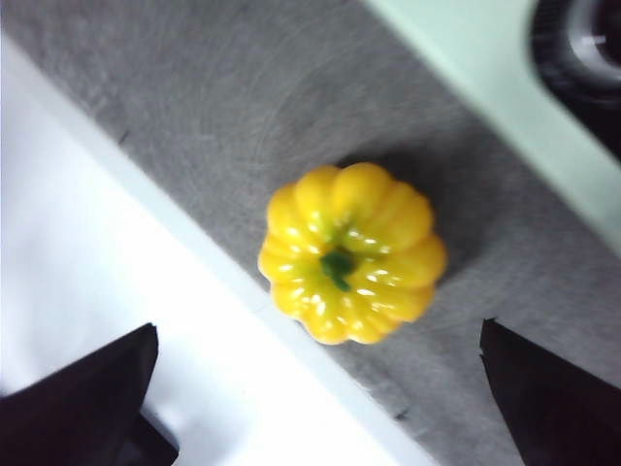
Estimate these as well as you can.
- the pumpkin at (352,254) left/right from fingers: Right: 13 millimeters.
- end effector approach distance the pumpkin at (352,254): 59 millimeters.
